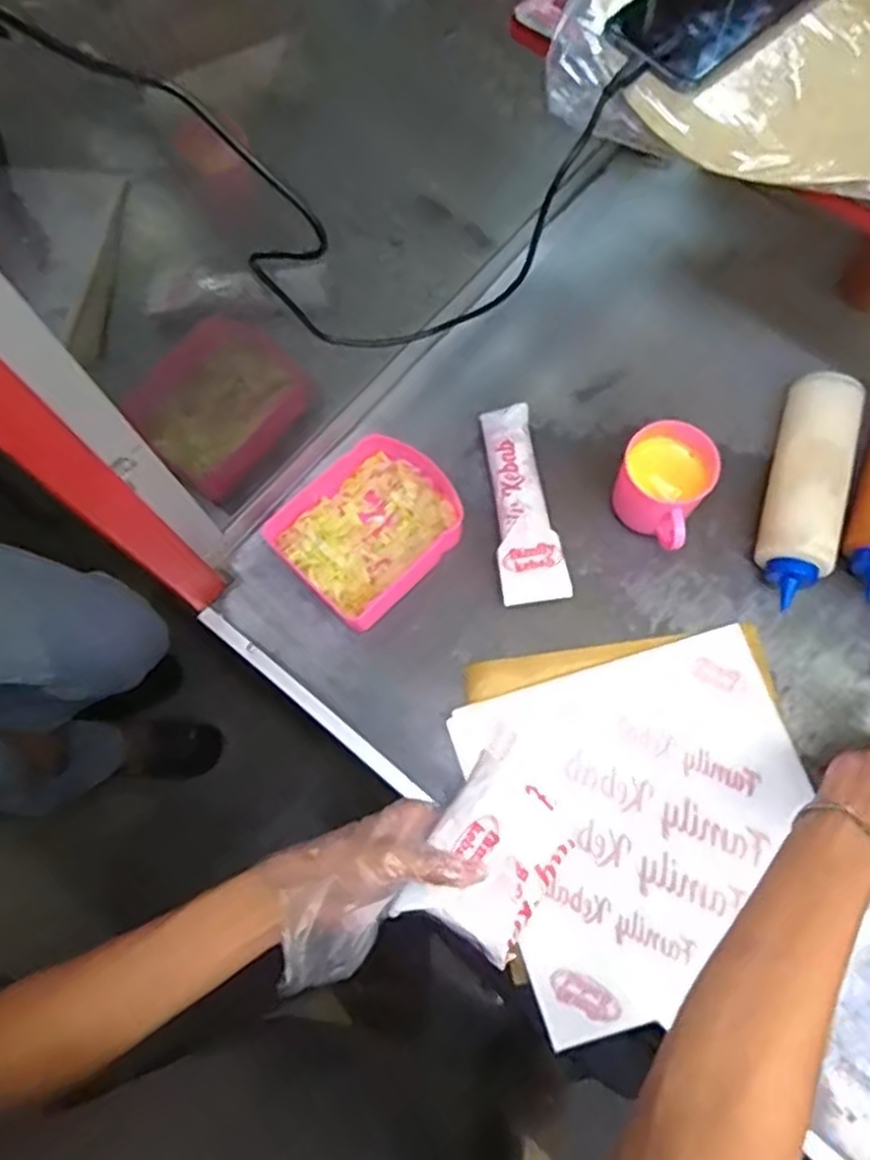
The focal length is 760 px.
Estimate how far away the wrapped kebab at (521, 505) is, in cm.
66.1
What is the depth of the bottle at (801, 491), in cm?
63.6
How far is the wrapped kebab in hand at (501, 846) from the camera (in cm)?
51.4
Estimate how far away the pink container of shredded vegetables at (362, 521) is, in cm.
65.5
